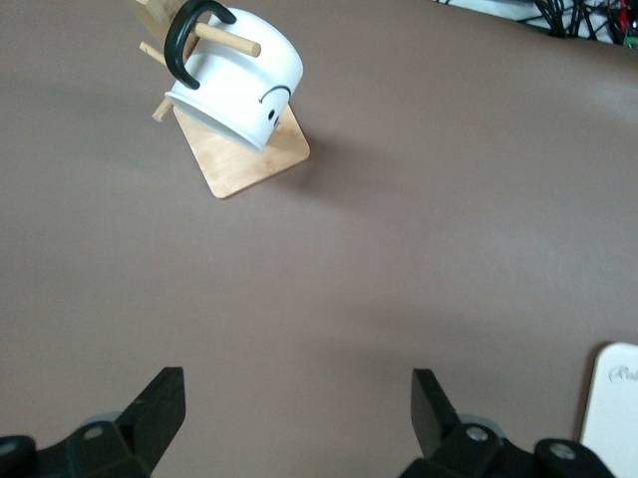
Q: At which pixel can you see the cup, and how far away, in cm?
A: (234, 82), 29.7 centimetres
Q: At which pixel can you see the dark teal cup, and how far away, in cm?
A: dark teal cup not visible
